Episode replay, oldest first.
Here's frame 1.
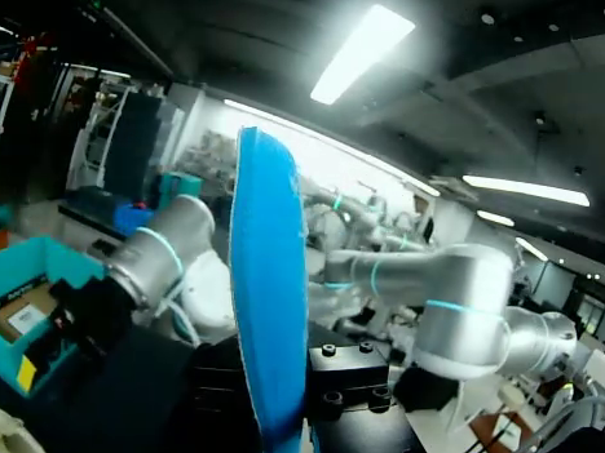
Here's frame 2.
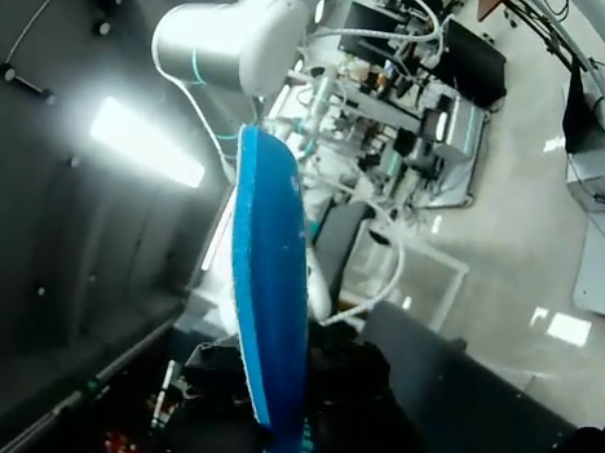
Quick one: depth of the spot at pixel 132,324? Approx. 3.72 metres.
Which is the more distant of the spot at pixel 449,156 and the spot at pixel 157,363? The spot at pixel 157,363.
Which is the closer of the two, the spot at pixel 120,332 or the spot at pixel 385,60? The spot at pixel 385,60.
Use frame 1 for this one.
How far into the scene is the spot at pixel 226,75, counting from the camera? Approx. 4.40 metres.
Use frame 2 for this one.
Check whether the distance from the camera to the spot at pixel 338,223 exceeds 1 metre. Yes.
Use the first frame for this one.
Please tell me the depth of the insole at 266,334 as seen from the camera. Approx. 0.06 metres.
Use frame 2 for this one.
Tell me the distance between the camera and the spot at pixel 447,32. Approx. 1.30 metres.
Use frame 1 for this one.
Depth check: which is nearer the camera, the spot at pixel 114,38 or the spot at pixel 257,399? The spot at pixel 257,399.
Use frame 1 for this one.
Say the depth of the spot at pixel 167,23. Approx. 2.84 metres.
